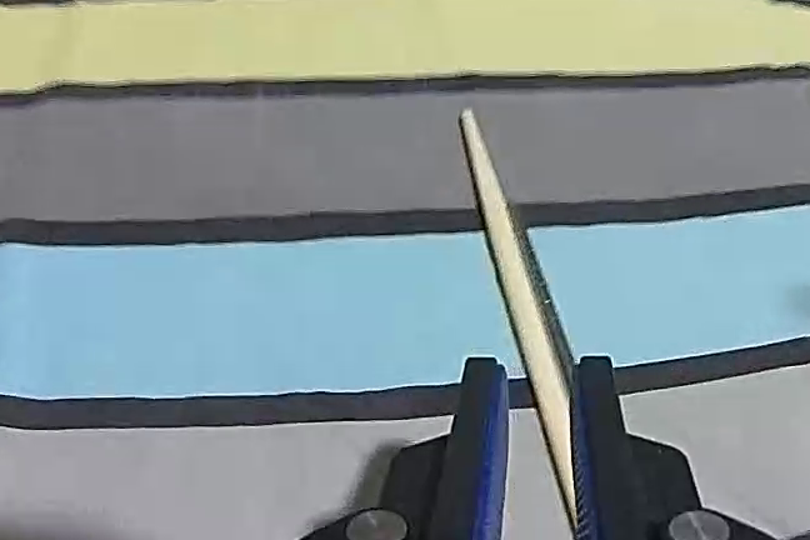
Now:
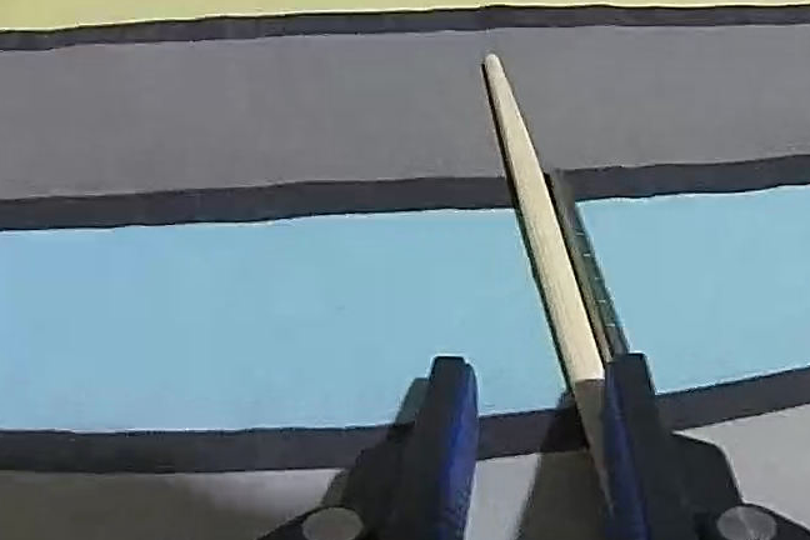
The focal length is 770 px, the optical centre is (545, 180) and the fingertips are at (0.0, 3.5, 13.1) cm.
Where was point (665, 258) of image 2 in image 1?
[599, 273]
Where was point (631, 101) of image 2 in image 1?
[576, 151]
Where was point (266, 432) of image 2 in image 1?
[300, 396]
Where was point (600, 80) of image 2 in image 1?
[552, 133]
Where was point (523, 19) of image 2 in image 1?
[490, 84]
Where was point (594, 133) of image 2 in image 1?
[547, 175]
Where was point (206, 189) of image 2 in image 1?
[244, 217]
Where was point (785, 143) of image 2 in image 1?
[702, 183]
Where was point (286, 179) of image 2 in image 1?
[304, 210]
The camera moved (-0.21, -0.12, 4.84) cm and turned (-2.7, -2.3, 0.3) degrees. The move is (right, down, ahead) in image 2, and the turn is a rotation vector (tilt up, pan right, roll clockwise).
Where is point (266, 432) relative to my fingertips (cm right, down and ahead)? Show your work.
Same point in image 1: (300, 396)
Lens distortion: large, but it has little effect on this depth
Without the rotation = (300, 396) rotated by (2.7, 2.3, -0.3) degrees = (337, 356)
Disparity in y = 356 − 432 = -76 px
Pixels from centre = 356 − 180 = 176 px
Depth = (focal length × move down − pixels from centre × move ahead) / disparity = (770 × (-0.12) − 176 × 4.84) / (-76) = (-92.4 − 851.84) / (-76) = -944.24 / (-76) = 12.4 cm
Right of the camera ≈ -4.9 cm
Down from the camera ≈ 4.4 cm
From the fingertips = (right, down, depth) − fingertips = (-4.9, 4.4, 12.4) − (0.0, 3.5, 13.1) = (-4.9, 0.9, -0.7) cm
Between the fingers? maybe
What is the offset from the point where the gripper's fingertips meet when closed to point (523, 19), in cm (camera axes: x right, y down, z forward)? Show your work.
Same point in image 1: (490, 84)
Lens distortion: small
Without the rotation = (490, 84) rotated by (2.7, 2.3, -0.3) degrees = (520, 47)
Disparity in y = 47 − 19 = 28 px
Pixels from centre = 47 − 180 = -133 px
Depth = (focal length × move down − pixels from centre × move ahead) / disparity = (770 × (-0.12) − (-133) × 4.84) / 28 = (-92.4 − (-643.72)) / 28 = 551.32 / 28 = 19.7 cm
Right of the camera = (x − centre x) × depth / focal length = (523 − 545) × 19.7 / 770 = -0.6 cm
Down from the camera = (y − centre y) × depth / focal length = (19 − 180) × 19.7 / 770 = -4.1 cm
From the fingertips = (right, down, depth) − fingertips = (-0.6, -4.1, 19.7) − (0.0, 3.5, 13.1) = (-0.6, -7.6, 6.6) cm
Between the fingers? no
